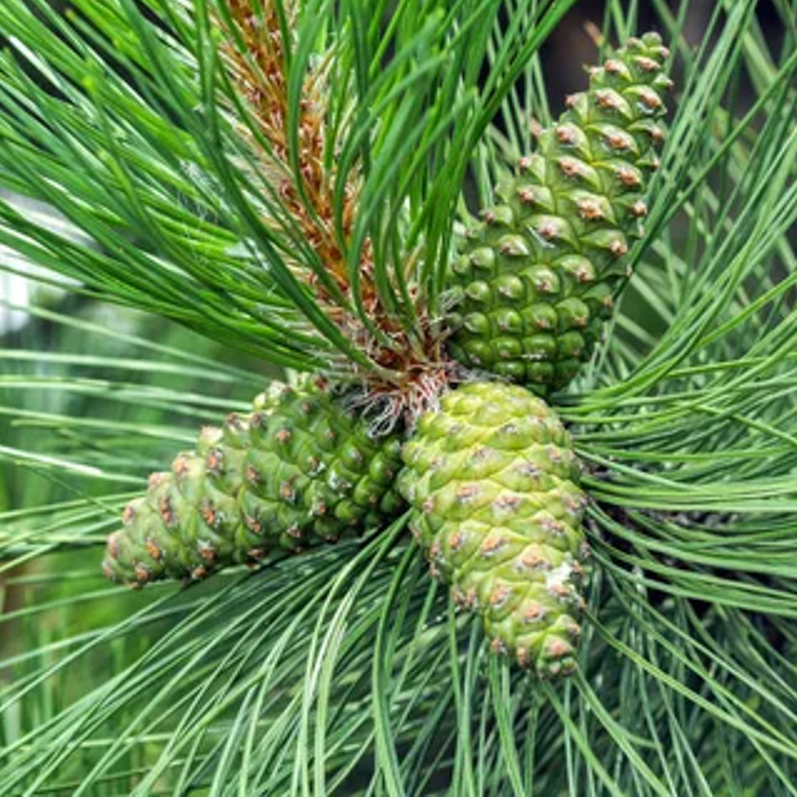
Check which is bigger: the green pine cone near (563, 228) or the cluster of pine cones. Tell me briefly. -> The cluster of pine cones, I'd say.
